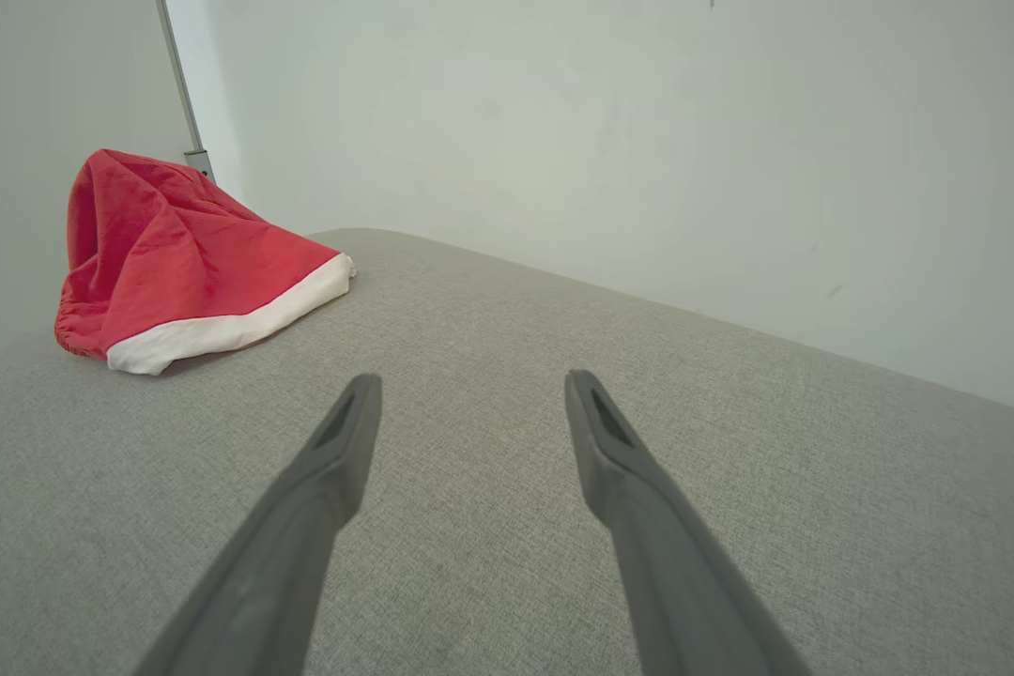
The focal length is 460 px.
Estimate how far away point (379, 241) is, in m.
0.552
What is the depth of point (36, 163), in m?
0.764
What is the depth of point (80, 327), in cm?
31.5
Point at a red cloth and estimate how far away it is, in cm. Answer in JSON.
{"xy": [177, 256], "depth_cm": 33.4}
